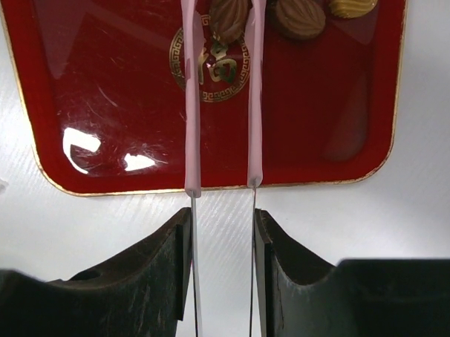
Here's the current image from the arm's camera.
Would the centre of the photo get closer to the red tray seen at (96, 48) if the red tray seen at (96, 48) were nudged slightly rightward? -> yes
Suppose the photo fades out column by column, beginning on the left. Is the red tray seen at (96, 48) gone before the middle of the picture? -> yes
